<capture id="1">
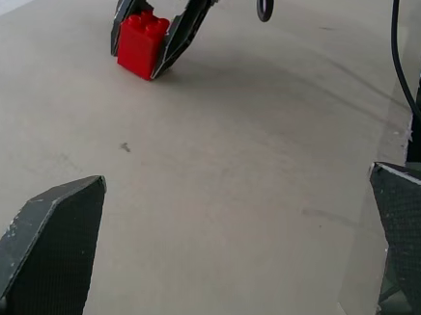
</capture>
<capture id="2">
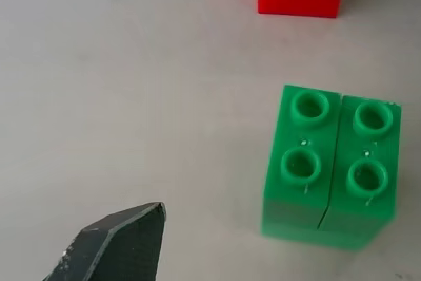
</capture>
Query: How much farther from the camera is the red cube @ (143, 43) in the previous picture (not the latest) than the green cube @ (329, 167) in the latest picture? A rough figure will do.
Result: 18 centimeters
